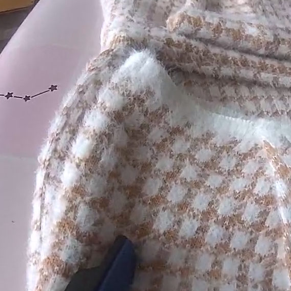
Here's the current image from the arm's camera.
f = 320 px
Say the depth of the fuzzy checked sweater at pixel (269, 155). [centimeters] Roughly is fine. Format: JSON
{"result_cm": 14}

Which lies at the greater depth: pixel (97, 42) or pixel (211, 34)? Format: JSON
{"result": "pixel (97, 42)"}

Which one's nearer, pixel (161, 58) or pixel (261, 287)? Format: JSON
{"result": "pixel (261, 287)"}

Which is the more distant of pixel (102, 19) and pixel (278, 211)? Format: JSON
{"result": "pixel (102, 19)"}

